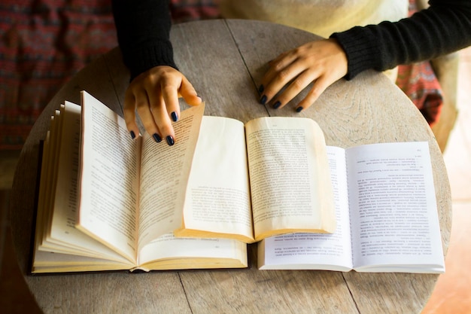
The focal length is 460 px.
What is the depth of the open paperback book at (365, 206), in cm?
75.5
